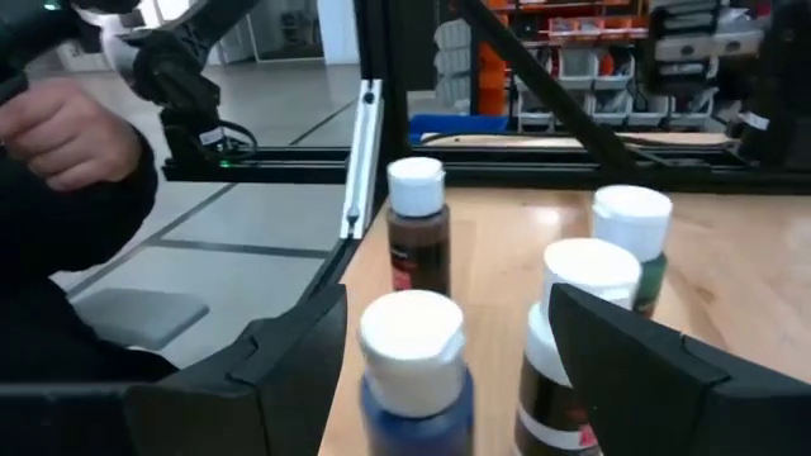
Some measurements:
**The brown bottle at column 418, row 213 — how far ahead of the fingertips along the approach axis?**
96 mm

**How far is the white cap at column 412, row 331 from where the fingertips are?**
13 mm

